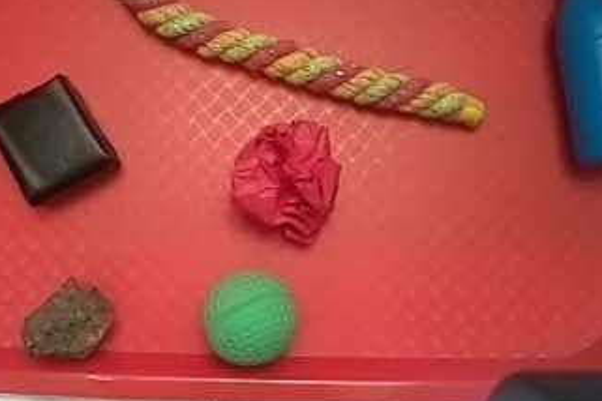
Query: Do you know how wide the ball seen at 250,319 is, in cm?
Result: Just about 4.1 cm.
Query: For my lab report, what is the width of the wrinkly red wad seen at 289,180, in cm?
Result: About 4.7 cm, judging by the image.
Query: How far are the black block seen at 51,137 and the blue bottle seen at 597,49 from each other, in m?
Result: They're about 0.249 m apart.
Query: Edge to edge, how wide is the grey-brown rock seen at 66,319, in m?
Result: 0.041 m, roughly.
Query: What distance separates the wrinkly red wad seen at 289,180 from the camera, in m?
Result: Looks like 0.268 m.
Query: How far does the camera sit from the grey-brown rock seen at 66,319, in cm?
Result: Its depth is about 27.5 cm.
